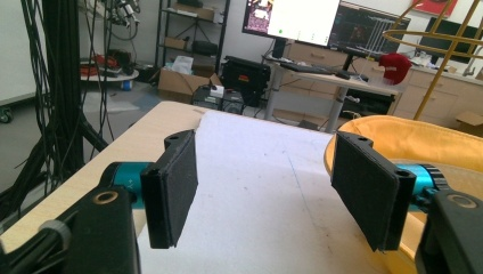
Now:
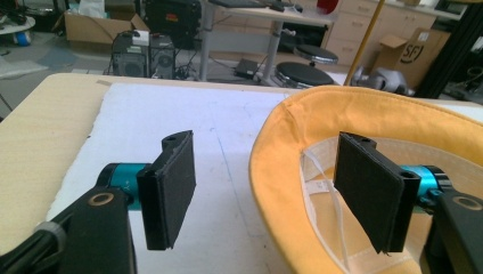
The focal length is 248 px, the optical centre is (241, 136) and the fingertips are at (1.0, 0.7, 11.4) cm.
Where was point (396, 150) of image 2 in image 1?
[458, 177]
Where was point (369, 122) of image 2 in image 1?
[430, 150]
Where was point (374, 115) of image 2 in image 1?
[435, 145]
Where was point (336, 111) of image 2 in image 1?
[398, 137]
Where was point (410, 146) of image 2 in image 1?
[472, 174]
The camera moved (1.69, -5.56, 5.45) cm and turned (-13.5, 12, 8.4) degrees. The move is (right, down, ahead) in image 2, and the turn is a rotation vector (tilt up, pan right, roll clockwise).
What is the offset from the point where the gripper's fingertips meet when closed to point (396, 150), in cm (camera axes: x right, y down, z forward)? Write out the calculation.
Match in image 1: (458, 177)
Lens distortion: small
Corrected for the turn = (458, 177) rotated by (13.5, -12, -8.4) degrees = (379, 92)
Parallax in y = 92 − 150 = -58 px
Pixels from centre = 92 − 136 = -44 px
Depth = (focal length × move down − pixels from centre × move ahead) / parallax = (248 × (-5.56) − (-44) × 5.45) / (-58) = (-1378.88 − (-239.8)) / (-58) = -1139.08 / (-58) = 19.6 cm
Right of the camera = (x − centre x) × depth / focal length = (396 − 241) × 19.6 / 248 = 12.2 cm
Down from the camera = (y − centre y) × depth / focal length = (150 − 136) × 19.6 / 248 = 1.1 cm
From the fingertips = (right, down, depth) − fingertips = (12.2, 1.1, 19.6) − (1.0, 0.7, 11.4) = (11.2, 0.4, 8.2) cm
Would the fingertips close on that exact spot? no
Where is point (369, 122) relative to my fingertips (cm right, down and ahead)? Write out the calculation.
Match in image 1: (430, 150)
Lens distortion: small
Corrected for the turn = (430, 150) rotated by (13.5, -12, -8.4) degrees = (358, 71)
Parallax in y = 71 − 122 = -51 px
Pixels from centre = 71 − 136 = -65 px
Depth = (focal length × move down − pixels from centre × move ahead) / parallax = (248 × (-5.56) − (-65) × 5.45) / (-51) = (-1378.88 − (-354.25)) / (-51) = -1024.63 / (-51) = 20.1 cm
Right of the camera = (x − centre x) × depth / focal length = (369 − 241) × 20.1 / 248 = 10.4 cm
Down from the camera = (y − centre y) × depth / focal length = (122 − 136) × 20.1 / 248 = -1.1 cm
From the fingertips = (right, down, depth) − fingertips = (10.4, -1.1, 20.1) − (1.0, 0.7, 11.4) = (9.4, -1.8, 8.7) cm
Would the fingertips close on that exact spot? no
